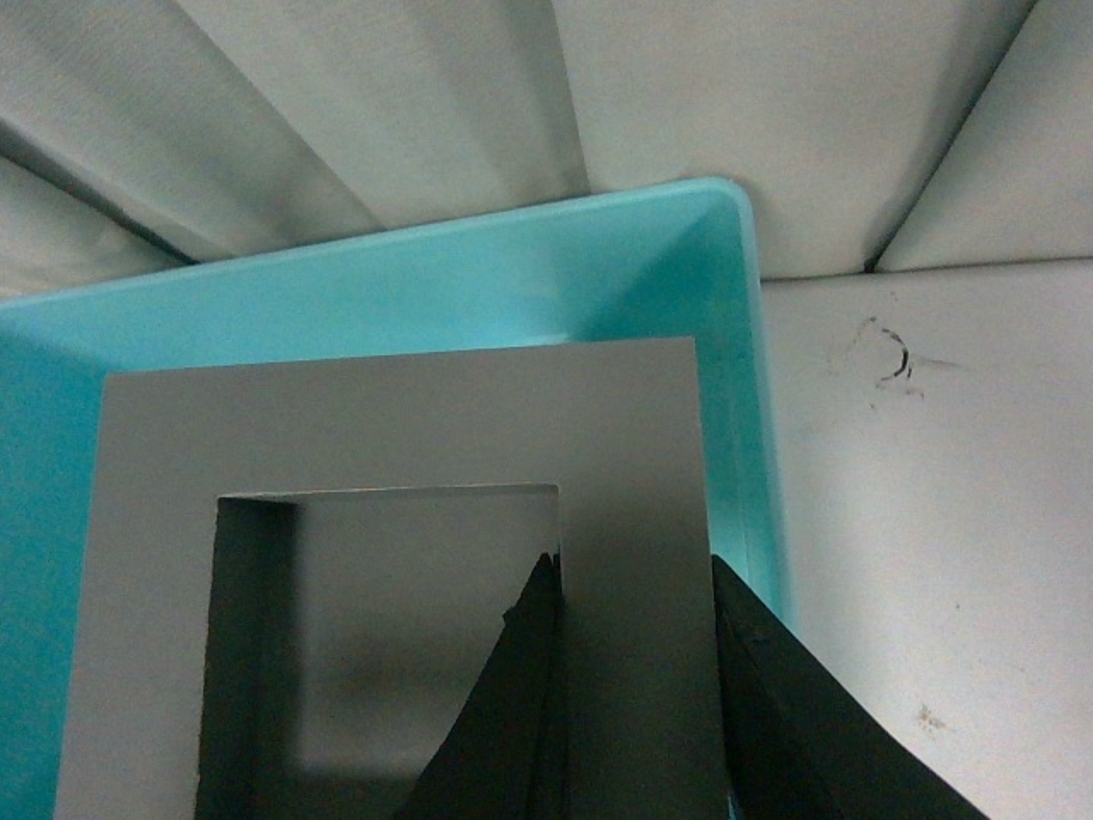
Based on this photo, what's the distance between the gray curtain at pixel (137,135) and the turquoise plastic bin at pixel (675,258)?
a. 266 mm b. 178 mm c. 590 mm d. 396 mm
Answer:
b. 178 mm
